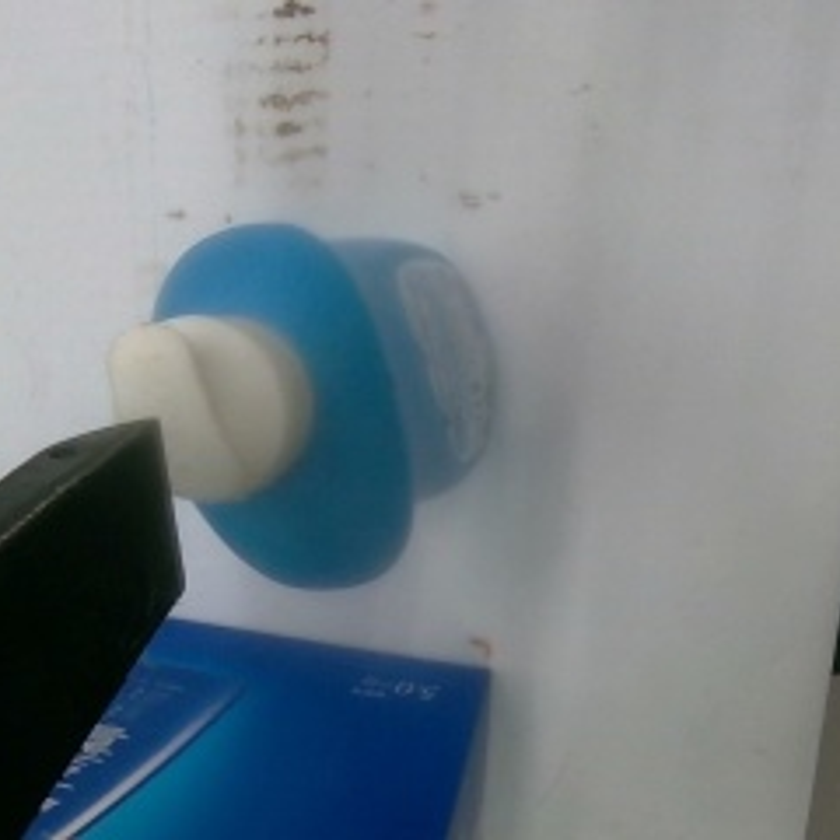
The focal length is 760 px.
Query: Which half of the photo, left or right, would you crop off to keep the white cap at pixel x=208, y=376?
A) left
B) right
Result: B) right
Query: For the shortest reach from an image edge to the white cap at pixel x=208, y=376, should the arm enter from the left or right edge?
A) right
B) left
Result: B) left
